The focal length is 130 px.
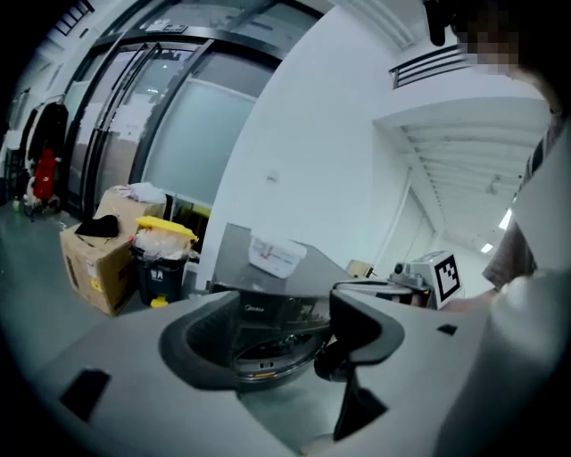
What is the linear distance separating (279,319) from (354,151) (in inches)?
61.46

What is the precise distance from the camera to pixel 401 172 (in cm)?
159.1

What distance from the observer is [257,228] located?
1.129 m

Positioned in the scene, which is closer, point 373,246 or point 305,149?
point 305,149

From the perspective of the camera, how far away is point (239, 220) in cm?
106.1

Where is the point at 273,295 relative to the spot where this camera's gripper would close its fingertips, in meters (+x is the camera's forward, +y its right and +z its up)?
(0.187, -0.037, -0.110)

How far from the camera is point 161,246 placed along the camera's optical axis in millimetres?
618

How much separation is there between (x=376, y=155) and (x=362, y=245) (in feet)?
3.772

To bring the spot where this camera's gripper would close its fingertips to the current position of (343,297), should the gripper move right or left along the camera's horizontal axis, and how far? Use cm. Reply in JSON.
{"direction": "right", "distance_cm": 2.7}

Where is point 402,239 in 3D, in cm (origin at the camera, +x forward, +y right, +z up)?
(233.4, 249.9, -27.1)

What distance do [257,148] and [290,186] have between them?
40.6 centimetres

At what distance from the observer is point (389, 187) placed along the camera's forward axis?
156.2 centimetres

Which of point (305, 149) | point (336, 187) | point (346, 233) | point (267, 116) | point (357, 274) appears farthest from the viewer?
point (357, 274)

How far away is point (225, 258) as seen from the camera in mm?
347

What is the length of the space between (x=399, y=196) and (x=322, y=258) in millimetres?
1992

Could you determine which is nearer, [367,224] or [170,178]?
[170,178]

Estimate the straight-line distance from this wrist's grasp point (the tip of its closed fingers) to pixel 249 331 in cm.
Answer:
32.1

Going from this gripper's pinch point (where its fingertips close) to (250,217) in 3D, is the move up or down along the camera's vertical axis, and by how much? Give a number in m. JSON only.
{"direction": "up", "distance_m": 0.133}

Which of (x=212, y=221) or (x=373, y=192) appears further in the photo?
(x=373, y=192)

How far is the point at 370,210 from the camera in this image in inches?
60.17

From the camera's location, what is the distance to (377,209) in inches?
62.22

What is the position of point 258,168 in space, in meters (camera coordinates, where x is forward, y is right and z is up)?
(0.994, -0.216, 0.462)

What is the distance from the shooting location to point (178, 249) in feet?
2.344

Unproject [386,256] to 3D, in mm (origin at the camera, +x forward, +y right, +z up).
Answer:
(2234, 1970, -579)

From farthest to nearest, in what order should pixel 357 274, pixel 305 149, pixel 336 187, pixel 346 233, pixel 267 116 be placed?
pixel 357 274 > pixel 346 233 > pixel 336 187 > pixel 305 149 > pixel 267 116

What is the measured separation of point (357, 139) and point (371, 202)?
0.760 metres

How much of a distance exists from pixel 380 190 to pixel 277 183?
1.365 m
